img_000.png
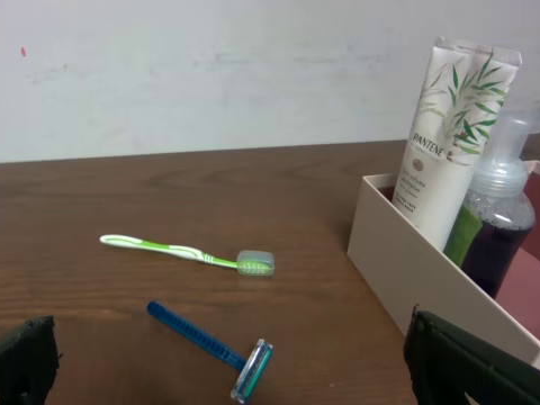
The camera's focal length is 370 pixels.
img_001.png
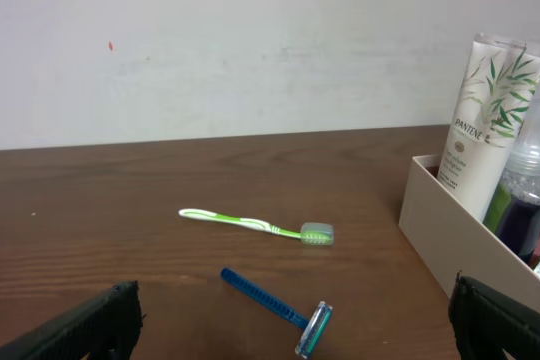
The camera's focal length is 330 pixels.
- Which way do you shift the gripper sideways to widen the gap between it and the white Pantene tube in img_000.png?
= left
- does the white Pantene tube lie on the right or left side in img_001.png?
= right
